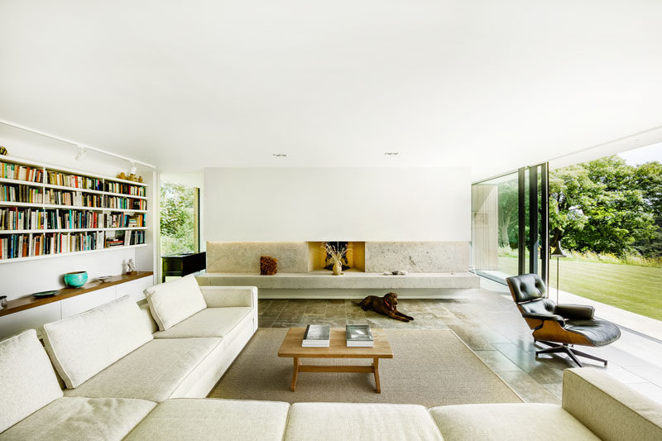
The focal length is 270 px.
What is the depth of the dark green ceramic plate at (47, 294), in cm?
357.2
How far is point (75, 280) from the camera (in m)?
4.016
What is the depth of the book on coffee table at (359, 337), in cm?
251.9
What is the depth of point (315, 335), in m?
2.570
